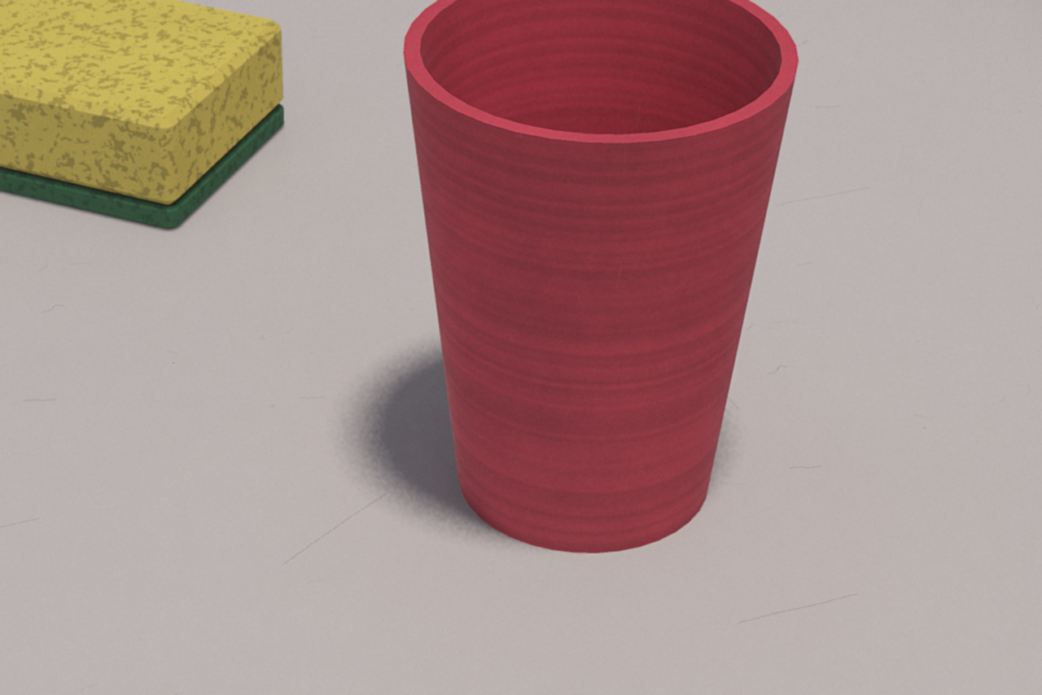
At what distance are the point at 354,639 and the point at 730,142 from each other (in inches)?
4.49

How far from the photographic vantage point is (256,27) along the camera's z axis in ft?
2.071

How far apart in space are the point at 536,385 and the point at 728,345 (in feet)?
0.123

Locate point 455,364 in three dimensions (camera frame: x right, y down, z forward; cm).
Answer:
(-1.2, 0.3, 49.8)

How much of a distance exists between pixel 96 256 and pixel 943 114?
0.215 meters

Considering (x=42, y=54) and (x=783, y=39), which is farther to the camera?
(x=42, y=54)

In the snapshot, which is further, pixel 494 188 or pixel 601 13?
pixel 601 13

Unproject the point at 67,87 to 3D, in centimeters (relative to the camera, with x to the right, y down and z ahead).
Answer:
(-10.3, -5.9, 60.3)

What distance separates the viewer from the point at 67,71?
2.002 ft

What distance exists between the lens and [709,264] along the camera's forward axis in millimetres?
472

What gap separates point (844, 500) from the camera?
0.524 meters

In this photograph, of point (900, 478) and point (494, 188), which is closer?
point (494, 188)

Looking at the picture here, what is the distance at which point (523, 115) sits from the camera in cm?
51.4

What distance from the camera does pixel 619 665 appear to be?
1.573 feet

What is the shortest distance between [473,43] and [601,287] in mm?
62

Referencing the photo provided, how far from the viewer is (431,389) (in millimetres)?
554

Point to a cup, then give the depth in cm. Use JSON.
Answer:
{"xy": [593, 246], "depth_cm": 46.1}

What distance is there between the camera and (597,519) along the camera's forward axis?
502 mm
